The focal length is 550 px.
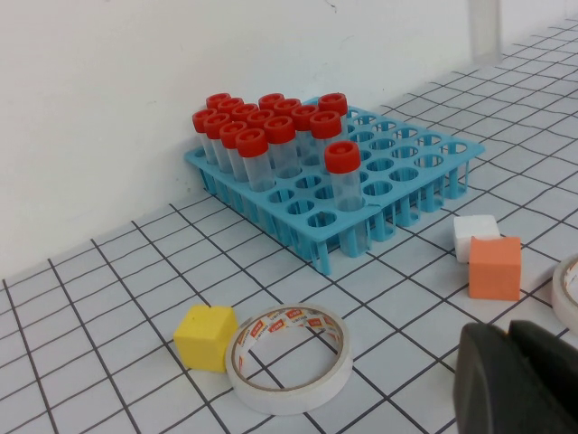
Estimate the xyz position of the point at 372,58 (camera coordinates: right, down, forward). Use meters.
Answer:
(0.111, -0.223, 0.752)

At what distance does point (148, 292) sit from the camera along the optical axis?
51.2cm

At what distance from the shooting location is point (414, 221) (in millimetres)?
541

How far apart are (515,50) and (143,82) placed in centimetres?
63.7

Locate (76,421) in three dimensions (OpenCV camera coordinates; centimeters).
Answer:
(-15.2, 14.1, 39.2)

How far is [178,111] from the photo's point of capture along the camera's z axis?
24.26 inches

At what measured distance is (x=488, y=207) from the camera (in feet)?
1.757

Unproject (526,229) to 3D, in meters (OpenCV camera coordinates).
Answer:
(0.212, 0.007, 0.497)

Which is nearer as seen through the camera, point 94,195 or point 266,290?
point 266,290

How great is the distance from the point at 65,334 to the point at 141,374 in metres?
0.100

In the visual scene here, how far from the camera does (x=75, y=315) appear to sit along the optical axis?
1.641 feet

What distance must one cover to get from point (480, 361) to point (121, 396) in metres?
0.360

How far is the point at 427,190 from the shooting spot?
1.740 ft

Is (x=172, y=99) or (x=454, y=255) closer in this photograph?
(x=454, y=255)

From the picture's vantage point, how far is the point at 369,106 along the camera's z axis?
0.782 meters

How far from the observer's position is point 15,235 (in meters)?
0.565

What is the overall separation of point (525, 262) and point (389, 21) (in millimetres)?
421

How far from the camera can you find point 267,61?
658mm

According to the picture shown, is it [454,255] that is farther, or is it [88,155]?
[88,155]

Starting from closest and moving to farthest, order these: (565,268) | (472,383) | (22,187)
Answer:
1. (472,383)
2. (565,268)
3. (22,187)

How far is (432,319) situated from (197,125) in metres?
0.322

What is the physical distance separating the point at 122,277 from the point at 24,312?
91 mm

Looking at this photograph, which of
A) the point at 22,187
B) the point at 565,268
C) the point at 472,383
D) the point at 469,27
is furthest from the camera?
the point at 469,27
